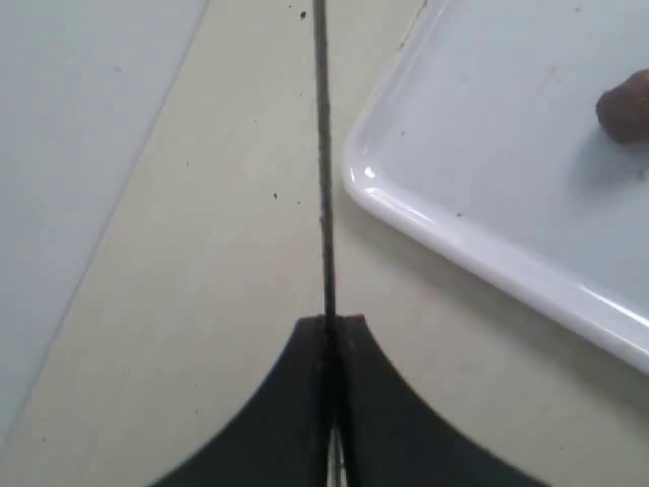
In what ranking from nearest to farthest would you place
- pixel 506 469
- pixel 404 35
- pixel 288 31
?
1. pixel 506 469
2. pixel 404 35
3. pixel 288 31

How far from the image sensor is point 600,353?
0.187 metres

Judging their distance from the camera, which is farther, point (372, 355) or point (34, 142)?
point (34, 142)

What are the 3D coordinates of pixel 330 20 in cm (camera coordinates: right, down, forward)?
(0.5, -12.6, 31.7)

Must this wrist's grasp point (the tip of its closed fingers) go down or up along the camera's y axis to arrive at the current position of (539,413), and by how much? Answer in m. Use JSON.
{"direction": "down", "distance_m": 0.042}

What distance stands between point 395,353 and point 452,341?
2.8cm

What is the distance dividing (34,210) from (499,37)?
1.062ft

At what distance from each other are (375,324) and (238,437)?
0.178 m

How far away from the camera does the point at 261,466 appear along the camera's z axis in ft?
0.205

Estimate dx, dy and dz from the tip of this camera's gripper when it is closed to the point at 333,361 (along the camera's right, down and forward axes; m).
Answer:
(0.001, -0.003, -0.016)

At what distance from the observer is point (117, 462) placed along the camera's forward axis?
1.061ft

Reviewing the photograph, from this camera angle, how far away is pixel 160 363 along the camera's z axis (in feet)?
1.064

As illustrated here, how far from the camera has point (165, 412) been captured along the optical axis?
0.310 metres

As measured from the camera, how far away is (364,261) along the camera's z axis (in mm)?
256

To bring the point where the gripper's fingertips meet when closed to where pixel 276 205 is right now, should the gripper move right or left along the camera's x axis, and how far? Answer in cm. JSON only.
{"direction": "left", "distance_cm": 2.9}

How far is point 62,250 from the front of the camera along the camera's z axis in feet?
1.268

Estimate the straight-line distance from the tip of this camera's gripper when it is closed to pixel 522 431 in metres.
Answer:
0.118

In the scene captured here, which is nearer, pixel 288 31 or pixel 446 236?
pixel 446 236

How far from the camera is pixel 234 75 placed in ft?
1.178

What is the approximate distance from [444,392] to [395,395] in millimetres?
148

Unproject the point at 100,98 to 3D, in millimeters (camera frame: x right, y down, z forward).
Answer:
(-160, -88, 365)

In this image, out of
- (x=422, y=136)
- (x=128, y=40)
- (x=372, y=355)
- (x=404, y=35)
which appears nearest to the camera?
(x=372, y=355)

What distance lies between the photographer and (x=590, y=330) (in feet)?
0.607

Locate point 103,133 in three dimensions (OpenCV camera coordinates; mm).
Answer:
(-163, -65, 376)

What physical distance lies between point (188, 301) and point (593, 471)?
237 millimetres

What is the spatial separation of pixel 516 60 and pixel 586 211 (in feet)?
0.263
